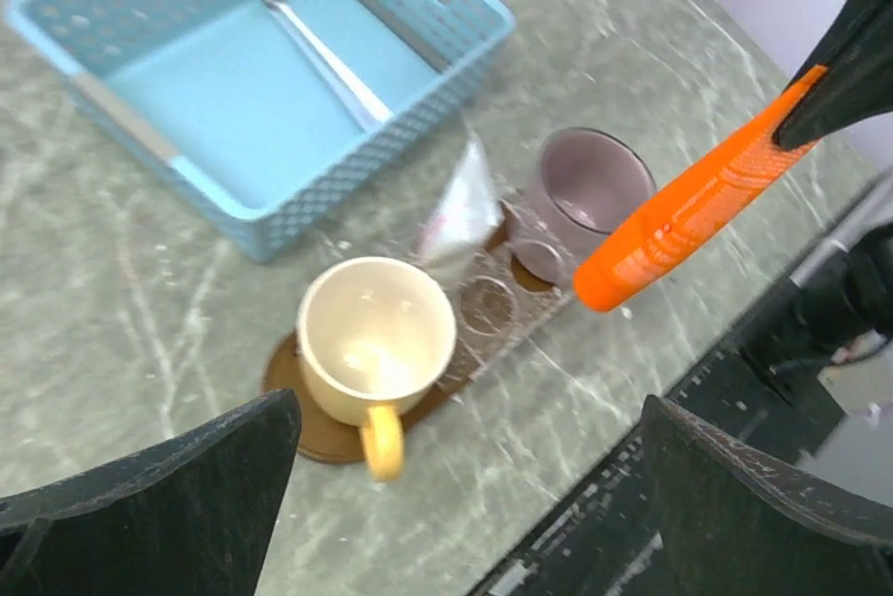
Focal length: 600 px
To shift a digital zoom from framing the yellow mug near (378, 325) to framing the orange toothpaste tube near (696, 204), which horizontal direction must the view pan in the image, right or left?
right
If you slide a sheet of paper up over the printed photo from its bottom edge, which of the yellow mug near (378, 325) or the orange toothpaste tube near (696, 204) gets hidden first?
the yellow mug
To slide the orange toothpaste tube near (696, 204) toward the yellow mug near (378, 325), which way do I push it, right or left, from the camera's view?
left
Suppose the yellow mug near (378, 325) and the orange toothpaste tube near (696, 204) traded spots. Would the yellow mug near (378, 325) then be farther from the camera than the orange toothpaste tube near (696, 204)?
no
